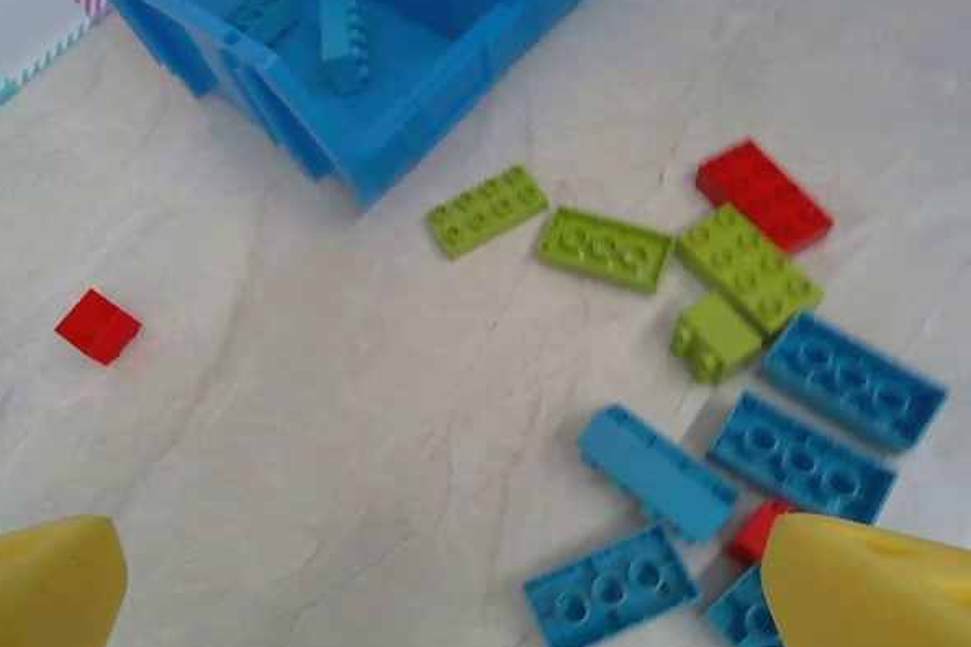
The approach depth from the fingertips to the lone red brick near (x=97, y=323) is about 10.1 inches.
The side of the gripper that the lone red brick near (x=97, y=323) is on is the left.
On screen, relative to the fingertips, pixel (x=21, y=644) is lower.
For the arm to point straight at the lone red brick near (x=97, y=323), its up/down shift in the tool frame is 3.8 inches down.
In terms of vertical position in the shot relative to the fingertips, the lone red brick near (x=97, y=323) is further up.
